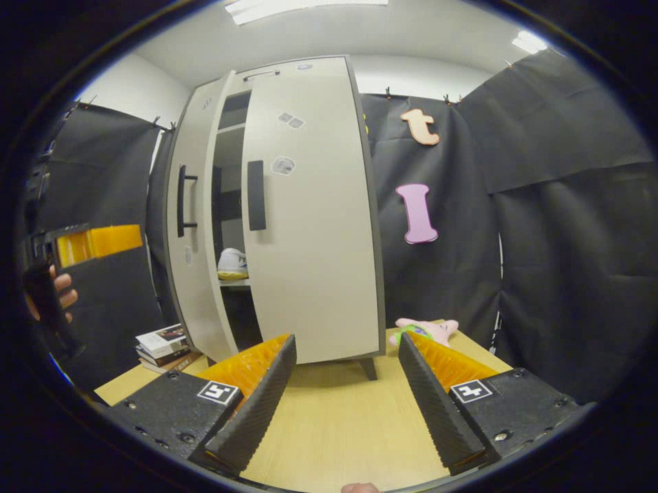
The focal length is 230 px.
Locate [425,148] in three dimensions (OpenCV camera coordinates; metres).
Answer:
(0.466, -0.553, 0.905)

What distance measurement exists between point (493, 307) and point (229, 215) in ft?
4.295

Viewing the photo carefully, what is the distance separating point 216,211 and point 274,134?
17.17 inches

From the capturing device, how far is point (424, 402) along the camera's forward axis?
0.076 meters

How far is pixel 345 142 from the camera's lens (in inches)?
16.79

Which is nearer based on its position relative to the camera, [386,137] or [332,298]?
[332,298]

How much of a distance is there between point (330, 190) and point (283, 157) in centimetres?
12.2

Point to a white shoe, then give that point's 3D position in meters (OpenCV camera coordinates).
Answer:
[232,263], at (-0.215, 0.043, 0.456)

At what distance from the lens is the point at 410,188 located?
887 mm

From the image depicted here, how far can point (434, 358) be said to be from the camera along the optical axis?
3.97 inches

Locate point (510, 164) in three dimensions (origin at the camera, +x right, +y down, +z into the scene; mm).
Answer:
(788, -422, 656)

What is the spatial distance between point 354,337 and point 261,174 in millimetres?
417

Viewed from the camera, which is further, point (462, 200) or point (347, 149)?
point (462, 200)

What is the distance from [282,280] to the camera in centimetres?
41.2

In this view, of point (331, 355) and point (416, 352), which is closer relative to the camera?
point (416, 352)

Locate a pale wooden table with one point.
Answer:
(340, 424)

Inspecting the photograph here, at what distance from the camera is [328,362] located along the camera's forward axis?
0.563 metres

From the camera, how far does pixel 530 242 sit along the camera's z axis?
64.4 centimetres

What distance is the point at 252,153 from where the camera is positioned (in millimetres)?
389

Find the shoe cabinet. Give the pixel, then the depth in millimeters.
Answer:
(314, 226), 419 millimeters
